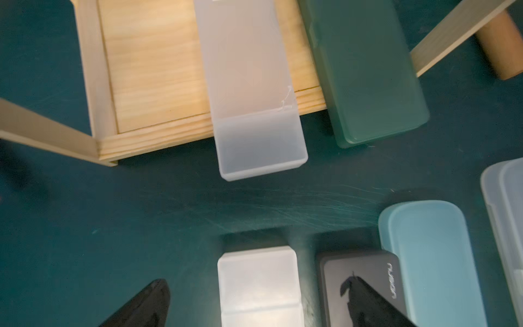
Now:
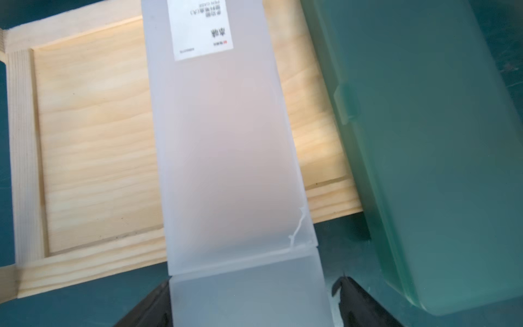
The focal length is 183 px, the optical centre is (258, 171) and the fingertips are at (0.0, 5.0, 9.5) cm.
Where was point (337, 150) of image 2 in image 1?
[311, 70]
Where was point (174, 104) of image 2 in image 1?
[212, 27]
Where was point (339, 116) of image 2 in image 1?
[312, 43]
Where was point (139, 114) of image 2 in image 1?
[179, 43]
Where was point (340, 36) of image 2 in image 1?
out of view
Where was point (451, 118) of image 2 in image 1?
[374, 43]
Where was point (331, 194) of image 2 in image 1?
[307, 95]
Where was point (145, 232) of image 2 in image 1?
[187, 118]
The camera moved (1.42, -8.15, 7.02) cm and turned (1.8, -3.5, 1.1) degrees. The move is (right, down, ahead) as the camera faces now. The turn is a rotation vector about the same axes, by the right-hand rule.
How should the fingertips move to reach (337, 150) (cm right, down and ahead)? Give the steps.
Same point in image 1: (311, 70)
Lens distortion: small, but non-square pixels can throw off triangulation
Depth ~ 12.1 cm
Right of the camera = (x - centre x) * depth / focal length = (337 - 258) * 12.1 / 183 = 5.2 cm
Down from the camera = (y - centre y) * depth / focal length = (150 - 171) * 12.1 / 183 = -1.4 cm
From the fingertips = (right, down, depth) - fingertips = (5.2, -1.4, 12.1) - (0.0, 5.0, 9.5) = (5.2, -6.4, 2.6) cm
Would closing now pinch that exact spot? no
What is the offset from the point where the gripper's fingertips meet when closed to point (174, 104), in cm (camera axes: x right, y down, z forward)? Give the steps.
Same point in image 1: (212, 27)
Lens distortion: small, but non-square pixels can throw off triangulation
Depth ~ 10.4 cm
Right of the camera ~ -4.8 cm
Down from the camera ~ -3.6 cm
From the fingertips = (right, down, depth) - fingertips = (-4.8, -3.6, 10.4) - (0.0, 5.0, 9.5) = (-4.8, -8.6, 0.9) cm
Would closing now pinch that exact spot? no
